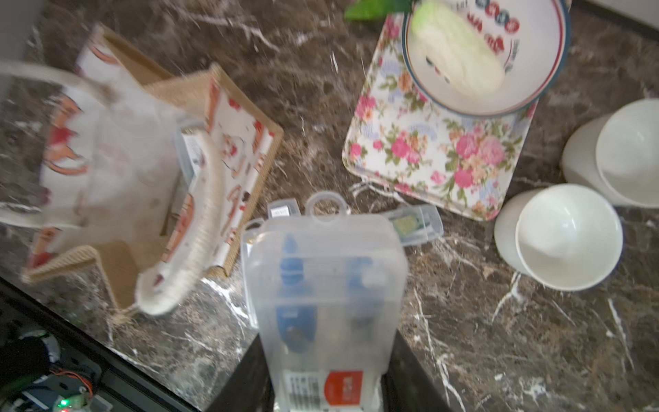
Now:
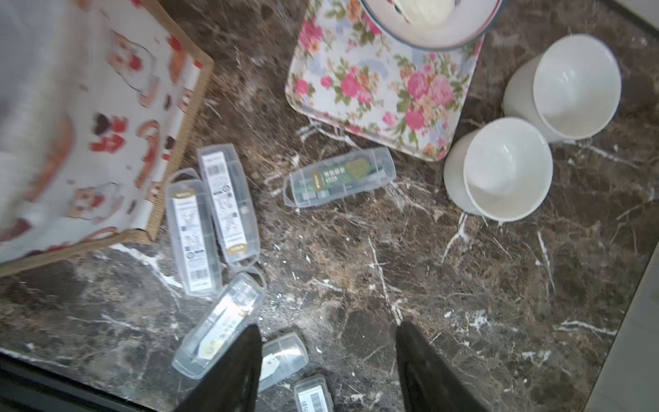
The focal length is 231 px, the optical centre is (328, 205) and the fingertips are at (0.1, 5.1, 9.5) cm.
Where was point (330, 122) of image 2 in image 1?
[381, 181]
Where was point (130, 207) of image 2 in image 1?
[215, 251]
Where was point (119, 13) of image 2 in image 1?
[227, 120]
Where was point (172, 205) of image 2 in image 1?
[245, 249]
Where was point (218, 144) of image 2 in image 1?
[284, 199]
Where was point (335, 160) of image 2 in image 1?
[384, 215]
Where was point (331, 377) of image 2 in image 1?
out of view
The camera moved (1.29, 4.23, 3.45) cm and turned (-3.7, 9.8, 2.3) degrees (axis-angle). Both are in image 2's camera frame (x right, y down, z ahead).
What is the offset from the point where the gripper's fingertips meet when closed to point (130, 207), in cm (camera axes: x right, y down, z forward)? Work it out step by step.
Same point in image 1: (215, 251)
Lens distortion: small, but non-square pixels can throw off triangulation
Depth ≈ 24.0 cm
Right of the camera = (x − centre x) × depth / focal length = (130 − 328) × 24.0 / 231 = -20.6 cm
Down from the camera = (y − centre y) × depth / focal length = (207 − 205) × 24.0 / 231 = 0.2 cm
Offset = (right, down, depth) − fingertips = (-20.6, 0.2, 24.0) − (0.1, 5.1, 9.5) = (-20.7, -4.9, 14.5) cm
If I closed now, would that point be between the fingertips? no
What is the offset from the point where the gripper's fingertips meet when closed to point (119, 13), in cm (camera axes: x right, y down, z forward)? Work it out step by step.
Same point in image 1: (227, 120)
Lens distortion: small
Corrected for the turn = (227, 120) rotated by (3.7, -9.8, -2.3) degrees = (168, 99)
Shift in y = 99 − 13 = 86 px
Pixels from centre = 99 − 205 = -106 px
Depth = (focal length × move down − pixels from centre × move ahead) / shift = (231 × 4.23 − (-106) × 3.45) / 86 = (977.13 − (-365.7)) / 86 = 1342.83 / 86 = 15.6 cm
Right of the camera ≈ -14.2 cm
Down from the camera ≈ -12.1 cm
Offset = (right, down, depth) − fingertips = (-14.2, -12.1, 15.6) − (0.1, 5.1, 9.5) = (-14.3, -17.2, 6.1) cm
If I closed now, would that point be between the fingertips? no
